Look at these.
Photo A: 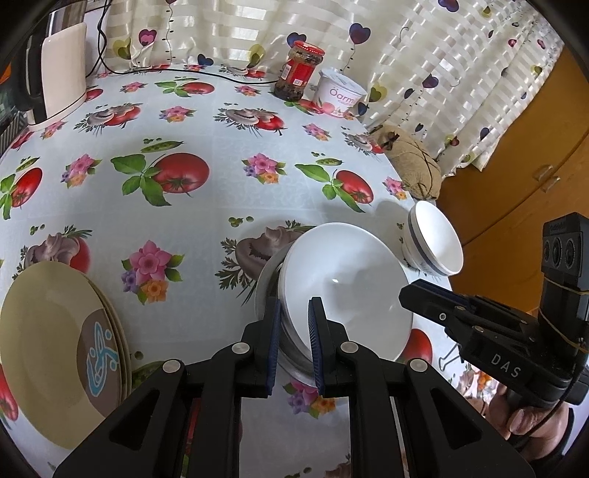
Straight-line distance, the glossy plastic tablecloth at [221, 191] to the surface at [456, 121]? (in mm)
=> 919 millimeters
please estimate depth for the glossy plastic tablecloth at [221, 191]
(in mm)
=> 232 millimeters
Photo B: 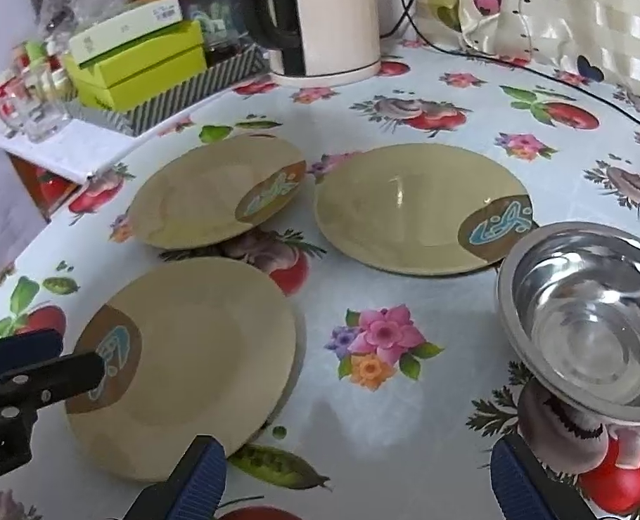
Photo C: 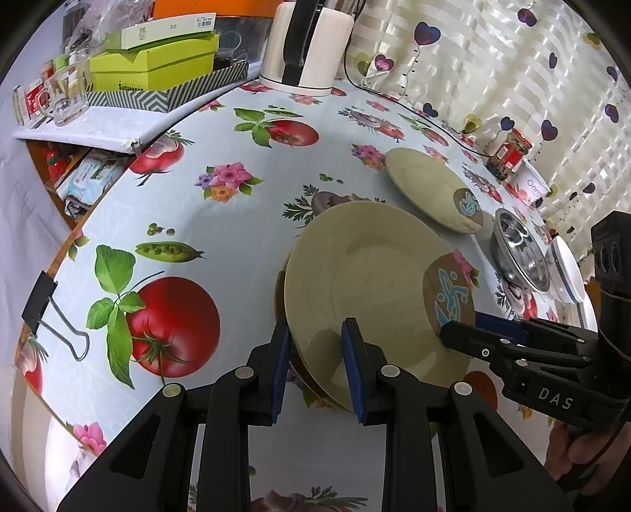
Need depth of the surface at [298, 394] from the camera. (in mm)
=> 130 millimeters
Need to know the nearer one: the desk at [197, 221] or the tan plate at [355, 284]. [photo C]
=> The tan plate
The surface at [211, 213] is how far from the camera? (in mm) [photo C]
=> 180 millimeters
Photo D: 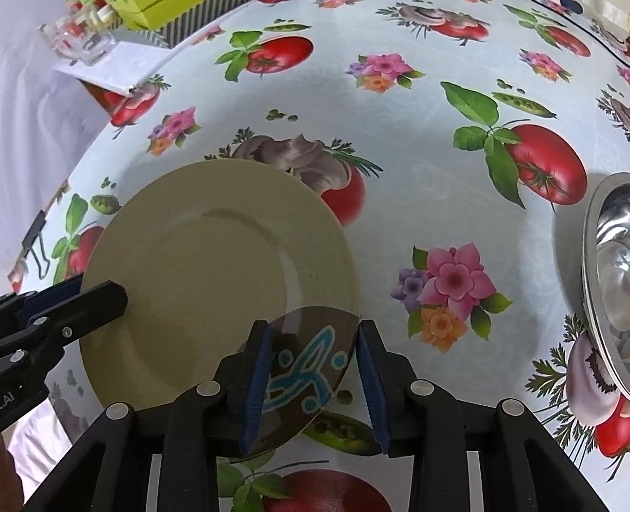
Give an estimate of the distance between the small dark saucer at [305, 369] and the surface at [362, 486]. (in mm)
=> 72 millimeters
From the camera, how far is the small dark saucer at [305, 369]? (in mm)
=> 114 millimeters
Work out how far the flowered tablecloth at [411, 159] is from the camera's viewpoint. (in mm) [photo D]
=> 175 millimeters
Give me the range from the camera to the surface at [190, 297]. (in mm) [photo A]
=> 171 millimeters
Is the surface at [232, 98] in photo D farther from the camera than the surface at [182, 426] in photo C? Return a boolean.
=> True
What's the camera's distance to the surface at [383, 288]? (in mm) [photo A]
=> 181 millimeters
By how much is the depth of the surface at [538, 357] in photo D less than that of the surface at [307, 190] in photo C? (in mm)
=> 97 millimeters
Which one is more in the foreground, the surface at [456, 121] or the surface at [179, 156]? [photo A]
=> The surface at [179, 156]
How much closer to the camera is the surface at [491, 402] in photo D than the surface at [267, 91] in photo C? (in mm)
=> 214 millimeters
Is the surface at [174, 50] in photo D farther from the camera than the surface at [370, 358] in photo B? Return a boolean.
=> True
